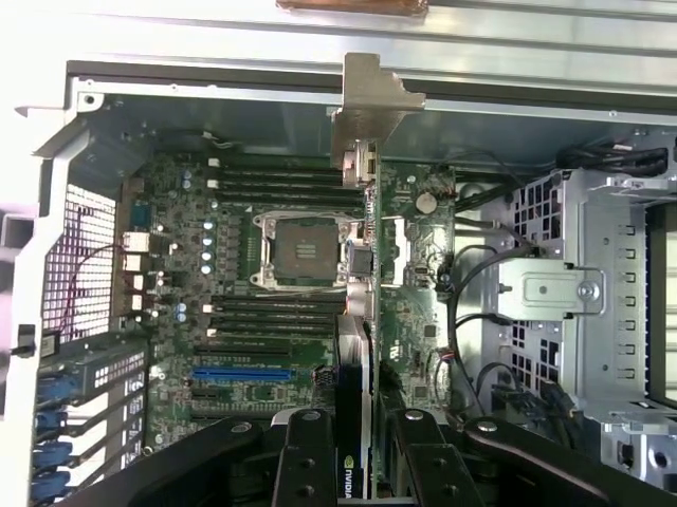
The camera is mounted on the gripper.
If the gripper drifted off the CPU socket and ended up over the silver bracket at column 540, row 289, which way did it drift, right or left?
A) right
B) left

A

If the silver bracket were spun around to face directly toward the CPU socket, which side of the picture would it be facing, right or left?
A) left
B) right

A

